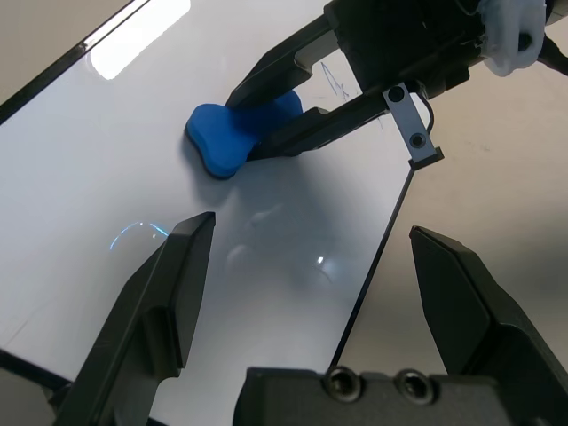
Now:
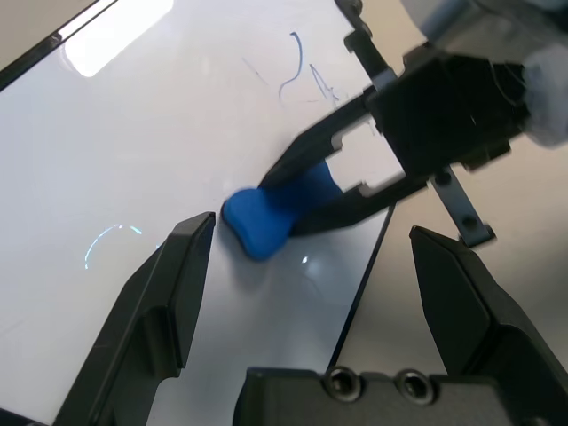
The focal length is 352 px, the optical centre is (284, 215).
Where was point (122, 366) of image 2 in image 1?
on the gripper
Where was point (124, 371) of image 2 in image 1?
on the gripper
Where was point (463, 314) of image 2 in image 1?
on the gripper
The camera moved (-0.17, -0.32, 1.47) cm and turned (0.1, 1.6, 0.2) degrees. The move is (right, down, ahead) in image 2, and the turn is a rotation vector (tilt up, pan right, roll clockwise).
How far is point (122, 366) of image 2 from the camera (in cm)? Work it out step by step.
Same point in image 1: it moves with the camera, so can't triangulate
Depth ≈ 6.5 cm
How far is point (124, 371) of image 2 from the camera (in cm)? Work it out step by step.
Same point in image 1: it moves with the camera, so can't triangulate
Depth ≈ 6.6 cm
